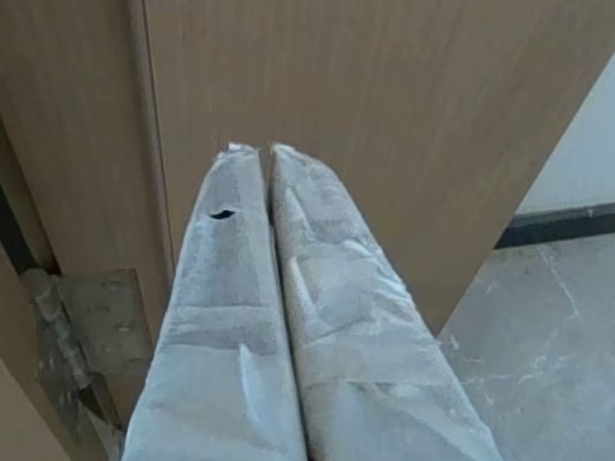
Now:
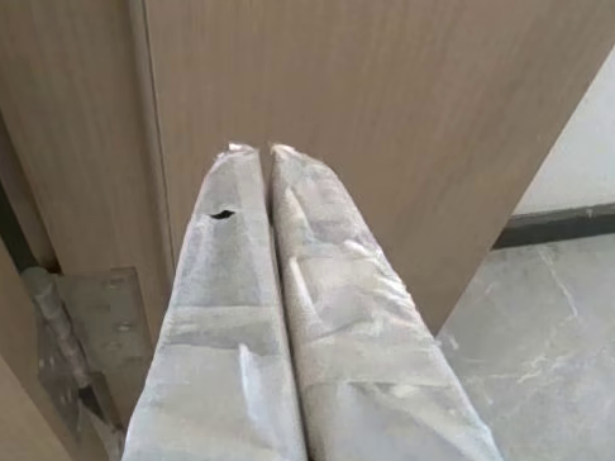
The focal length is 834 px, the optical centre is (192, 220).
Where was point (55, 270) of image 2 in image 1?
[54, 271]
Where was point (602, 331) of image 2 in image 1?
[604, 330]
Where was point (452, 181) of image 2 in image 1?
[454, 183]
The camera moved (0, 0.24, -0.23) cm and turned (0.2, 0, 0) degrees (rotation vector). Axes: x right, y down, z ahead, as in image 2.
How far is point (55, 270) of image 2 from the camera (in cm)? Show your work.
Match in image 1: (54, 271)
Lens distortion: small
Corrected for the turn = (54, 271) rotated by (-0.2, 0, 0) degrees = (54, 274)
Parallax in y = 274 - 270 = 4 px, too small to triangulate
Estimated depth: about 47.0 cm
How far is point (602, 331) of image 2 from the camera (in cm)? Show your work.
Match in image 1: (604, 330)
Lens distortion: small
Corrected for the turn = (604, 330) rotated by (-0.2, 0, 0) degrees = (604, 333)
Parallax in x = 604 - 602 = 2 px, too small to triangulate
Estimated depth: about 78.9 cm
